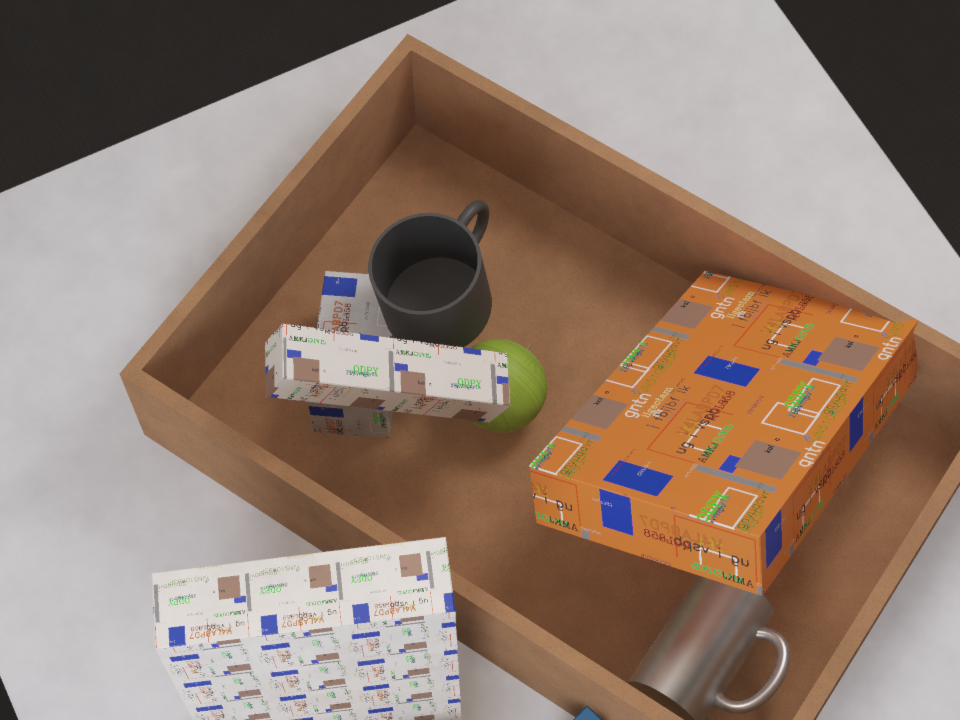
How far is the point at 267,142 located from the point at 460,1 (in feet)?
0.785

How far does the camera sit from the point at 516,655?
57.85 inches

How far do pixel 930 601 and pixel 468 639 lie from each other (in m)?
0.381

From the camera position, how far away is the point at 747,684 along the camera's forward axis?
4.977ft

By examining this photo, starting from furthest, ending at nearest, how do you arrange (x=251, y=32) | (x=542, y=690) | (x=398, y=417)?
(x=251, y=32)
(x=398, y=417)
(x=542, y=690)

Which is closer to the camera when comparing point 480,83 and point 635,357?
point 635,357

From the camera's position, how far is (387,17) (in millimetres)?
2787

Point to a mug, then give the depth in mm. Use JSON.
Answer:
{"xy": [433, 277], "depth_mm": 1592}

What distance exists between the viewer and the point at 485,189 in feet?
5.656

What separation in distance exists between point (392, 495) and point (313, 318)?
0.183 m

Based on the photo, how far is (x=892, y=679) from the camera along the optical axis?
1521mm

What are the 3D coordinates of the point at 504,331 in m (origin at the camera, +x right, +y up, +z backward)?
(0.022, 0.025, -1.659)

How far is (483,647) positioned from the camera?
1.509 metres

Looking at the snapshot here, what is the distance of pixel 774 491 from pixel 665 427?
0.113m

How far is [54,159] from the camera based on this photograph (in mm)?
2682

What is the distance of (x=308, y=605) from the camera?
1246 millimetres

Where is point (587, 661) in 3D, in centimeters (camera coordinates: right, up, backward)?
(8.0, -22.4, -140.6)

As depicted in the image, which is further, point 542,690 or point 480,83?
point 480,83
